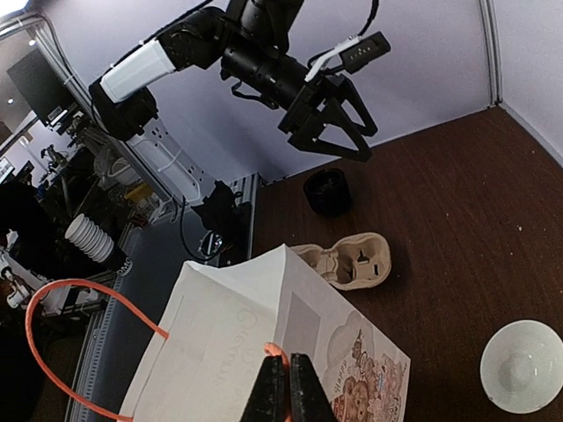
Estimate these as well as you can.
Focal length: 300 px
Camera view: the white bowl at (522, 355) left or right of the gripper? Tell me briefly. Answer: Confirmed: right.
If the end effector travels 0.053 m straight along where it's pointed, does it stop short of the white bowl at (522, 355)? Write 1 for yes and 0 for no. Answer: 1
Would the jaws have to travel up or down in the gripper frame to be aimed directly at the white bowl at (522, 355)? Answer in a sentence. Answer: Go down.
